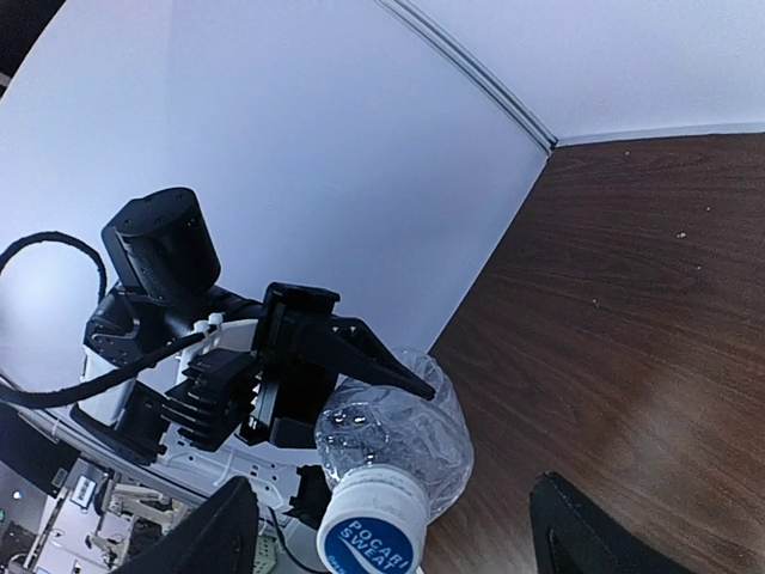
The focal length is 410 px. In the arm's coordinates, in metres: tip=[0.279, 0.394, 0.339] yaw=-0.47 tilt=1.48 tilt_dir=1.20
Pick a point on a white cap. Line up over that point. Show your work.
White cap: pixel (373, 529)
Spot straight below the gripper: (399, 503)
Error right in the picture ≈ -0.007 m
Error up in the picture ≈ -0.006 m
Picture right, in the arm's axes = (cos(yaw), sin(yaw)) = (cos(-0.47), sin(-0.47)) = (0.892, -0.453)
Picture up, in the arm's axes = (-sin(yaw), cos(yaw)) = (0.453, 0.892)
Move = error right · picture right + error up · picture up = -0.007 · (0.892, -0.453) + (-0.006) · (0.453, 0.892) = (-0.009, -0.002) m
Target = tip + move = (0.279, 0.394) + (-0.009, -0.002) = (0.270, 0.392) m
Length of the move = √((-0.009)² + (-0.002)²) = 0.009 m
Lined up before the move (within 0.02 m)? 0.009 < 0.02, so yes
